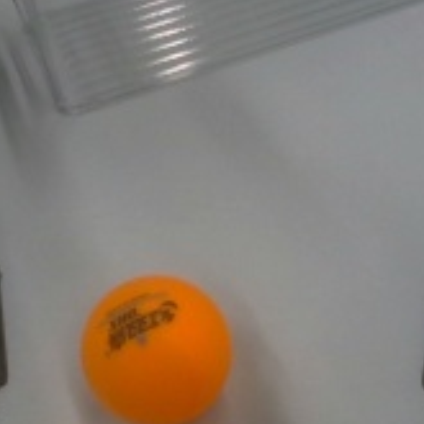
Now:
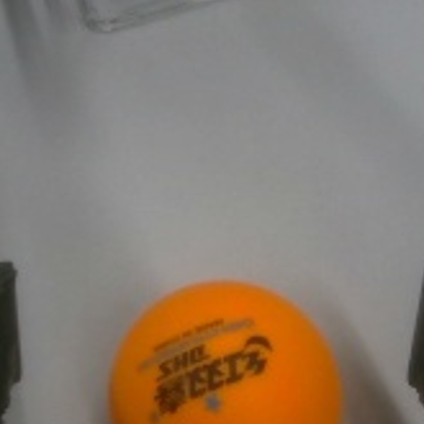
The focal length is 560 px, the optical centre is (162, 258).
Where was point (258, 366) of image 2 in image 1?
[169, 317]
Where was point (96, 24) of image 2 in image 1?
[66, 109]
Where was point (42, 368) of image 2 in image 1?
[34, 356]
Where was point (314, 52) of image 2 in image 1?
[229, 124]
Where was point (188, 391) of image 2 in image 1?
[127, 335]
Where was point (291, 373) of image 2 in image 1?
[190, 322]
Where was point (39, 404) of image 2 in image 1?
[33, 380]
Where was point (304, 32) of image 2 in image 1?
[222, 109]
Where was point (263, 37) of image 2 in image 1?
[192, 114]
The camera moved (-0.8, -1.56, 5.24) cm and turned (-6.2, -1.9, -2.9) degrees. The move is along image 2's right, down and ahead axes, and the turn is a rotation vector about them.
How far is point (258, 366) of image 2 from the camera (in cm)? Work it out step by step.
Match in image 1: (169, 317)
Lens distortion: small
With the camera's turn undone = (169, 317) rotated by (6.2, 1.9, 2.9) degrees = (186, 257)
Parallax in y = 257 − 366 = -109 px
Pixels from centre = 257 − 258 = -1 px
Depth = (focal length × move down − pixels from centre × move ahead) ÷ parallax = (560 × (-1.56) − (-1) × 5.24) ÷ (-109) = (-873.6 − (-5.24)) ÷ (-109) = -868.36 ÷ (-109) = 8.0 cm
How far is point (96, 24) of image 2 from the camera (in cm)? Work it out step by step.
Match in image 1: (66, 109)
Lens distortion: small
With the camera's turn undone = (66, 109) rotated by (6.2, 1.9, 2.9) degrees = (91, 38)
Parallax in y = 38 − 24 = 14 px
Pixels from centre = 38 − 258 = -220 px
Depth = (focal length × move down − pixels from centre × move ahead) ÷ parallax = (560 × (-1.56) − (-220) × 5.24) ÷ 14 = (-873.6 − (-1152.8)) ÷ 14 = 279.2 ÷ 14 = 19.9 cm
